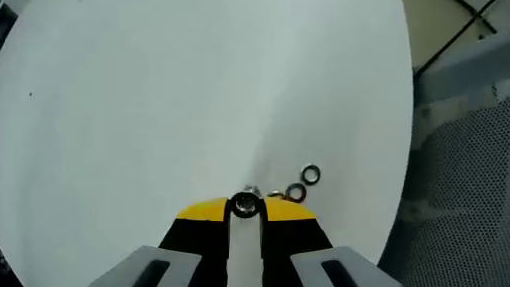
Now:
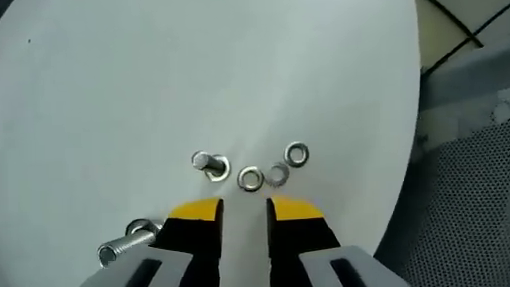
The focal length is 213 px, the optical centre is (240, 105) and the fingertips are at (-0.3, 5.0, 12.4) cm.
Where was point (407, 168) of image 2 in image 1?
[406, 171]
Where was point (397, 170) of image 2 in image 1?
[397, 173]
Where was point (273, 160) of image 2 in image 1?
[290, 180]
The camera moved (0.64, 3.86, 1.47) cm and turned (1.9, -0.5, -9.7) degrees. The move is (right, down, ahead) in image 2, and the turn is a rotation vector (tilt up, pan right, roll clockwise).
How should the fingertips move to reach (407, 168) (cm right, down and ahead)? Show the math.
Match in image 1: (406, 171)
Lens distortion: too large to triangulate
Depth by eye ≈ 14.7 cm
Right of the camera ≈ 15.6 cm
Down from the camera ≈ 5.9 cm
From the fingertips = (right, down, depth) − fingertips = (15.6, 5.9, 14.7) − (-0.3, 5.0, 12.4) = (15.9, 0.9, 2.3) cm
Between the fingers? no
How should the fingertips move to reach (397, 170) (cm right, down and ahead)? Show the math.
Match in image 1: (397, 173)
Lens distortion: too large to triangulate
Depth by eye ≈ 14.8 cm
Right of the camera ≈ 14.3 cm
Down from the camera ≈ 5.9 cm
From the fingertips = (right, down, depth) − fingertips = (14.3, 5.9, 14.8) − (-0.3, 5.0, 12.4) = (14.6, 0.9, 2.4) cm
Between the fingers? no
